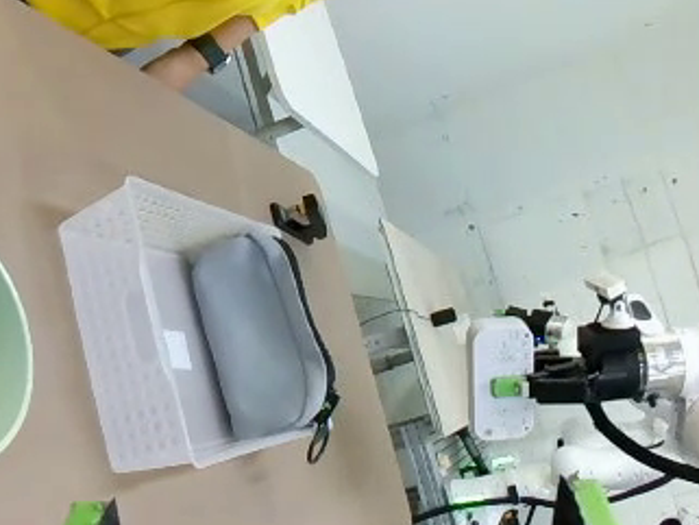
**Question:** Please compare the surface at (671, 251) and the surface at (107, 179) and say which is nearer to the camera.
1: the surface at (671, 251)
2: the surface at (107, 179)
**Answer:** 2

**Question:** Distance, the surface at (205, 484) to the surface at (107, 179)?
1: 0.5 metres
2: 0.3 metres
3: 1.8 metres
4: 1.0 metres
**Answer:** 2

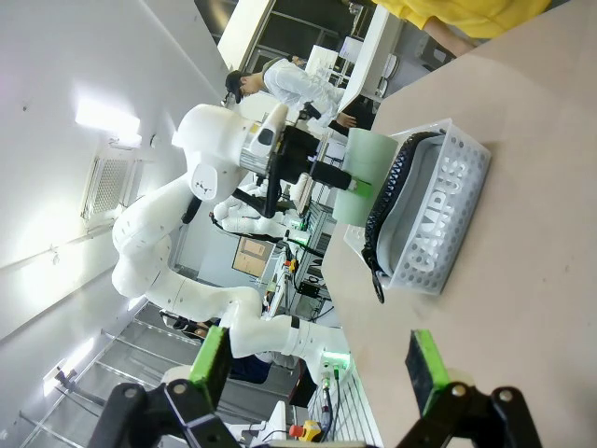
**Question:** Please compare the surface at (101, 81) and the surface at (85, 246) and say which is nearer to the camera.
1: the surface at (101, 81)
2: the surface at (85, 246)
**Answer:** 1

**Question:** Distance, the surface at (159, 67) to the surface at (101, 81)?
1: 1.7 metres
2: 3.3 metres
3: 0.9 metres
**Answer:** 3

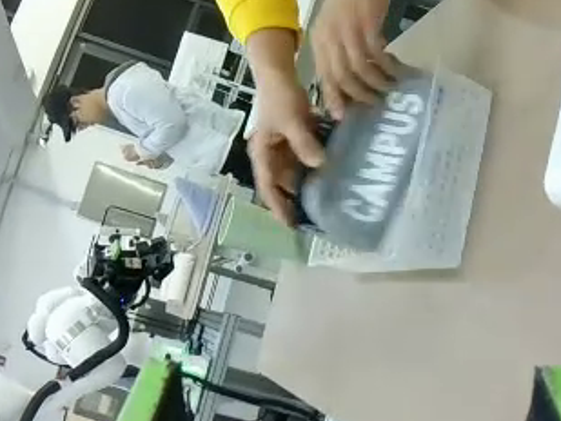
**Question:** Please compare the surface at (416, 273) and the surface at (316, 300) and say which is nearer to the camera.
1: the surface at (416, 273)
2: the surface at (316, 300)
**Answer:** 1

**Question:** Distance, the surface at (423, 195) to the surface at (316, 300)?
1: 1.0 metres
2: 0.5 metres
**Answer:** 2

